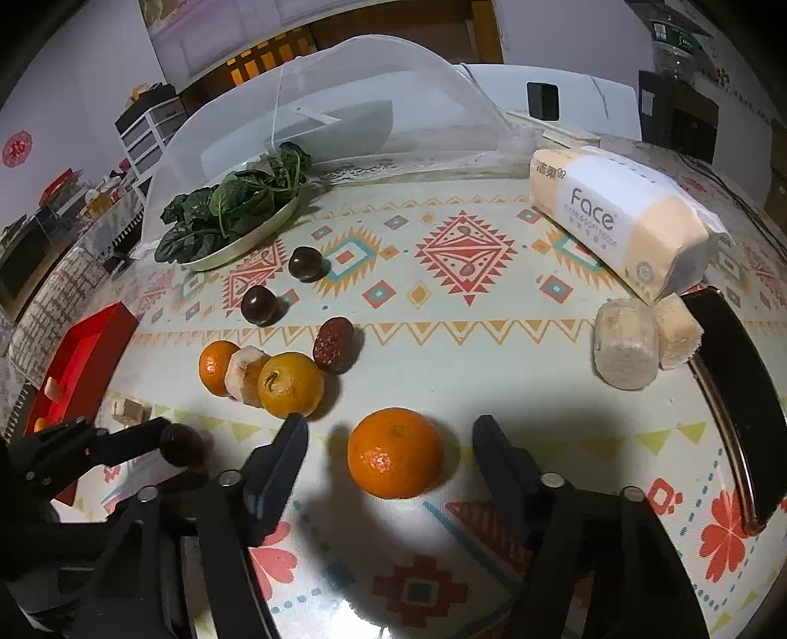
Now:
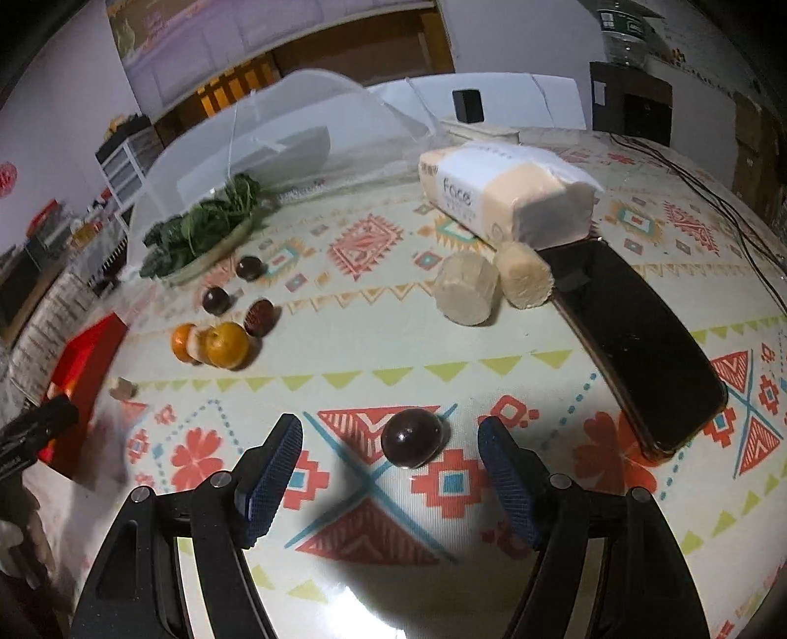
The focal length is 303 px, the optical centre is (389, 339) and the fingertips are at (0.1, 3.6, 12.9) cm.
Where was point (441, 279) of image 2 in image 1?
[617, 337]
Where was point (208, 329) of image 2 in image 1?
[261, 360]
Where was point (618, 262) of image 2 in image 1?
[734, 320]
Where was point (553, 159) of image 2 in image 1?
[684, 191]
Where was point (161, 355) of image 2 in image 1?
[178, 368]
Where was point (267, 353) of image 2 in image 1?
[350, 400]
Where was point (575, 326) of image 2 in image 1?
[710, 393]
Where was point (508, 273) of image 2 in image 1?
[673, 335]
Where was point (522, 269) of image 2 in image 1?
[684, 331]
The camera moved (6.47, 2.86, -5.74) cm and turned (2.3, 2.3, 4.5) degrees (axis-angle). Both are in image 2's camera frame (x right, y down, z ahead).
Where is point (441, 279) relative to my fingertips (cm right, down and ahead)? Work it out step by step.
Same point in image 1: (617, 337)
Lens distortion: too large to triangulate
Depth ≈ 16.4 cm
Right of the camera = (x - centre x) * depth / focal length = (441 - 389) * 16.4 / 303 = 2.8 cm
Down from the camera = (y - centre y) * depth / focal length = (279 - 339) * 16.4 / 303 = -3.2 cm
Offset = (right, down, depth) - fingertips = (2.8, -3.2, 16.4) - (0.1, 3.6, 12.9) = (2.7, -6.8, 3.5) cm
Would the fingertips close on that exact spot? no
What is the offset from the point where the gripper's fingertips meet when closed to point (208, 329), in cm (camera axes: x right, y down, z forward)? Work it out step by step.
Same point in image 1: (261, 360)
Lens distortion: large, but it has little effect on this depth
With the camera's turn undone = (261, 360) rotated by (-2.3, -2.3, -4.5) degrees = (248, 383)
Shift in y = 383 - 329 = 54 px
Pixels from centre = 383 - 339 = 44 px
Depth = (focal length * move down - pixels from centre * move ahead) / shift = (303 * 2.86 - 44 * (-5.74)) / 54 = (866.58 - (-252.56)) / 54 = 1119.14 / 54 = 20.7 cm
Right of the camera ≈ -14.1 cm
Down from the camera ≈ -0.8 cm
Offset = (right, down, depth) - fingertips = (-14.1, -0.8, 20.7) - (0.1, 3.6, 12.9) = (-14.2, -4.4, 7.8) cm
Would the fingertips close on that exact spot? no
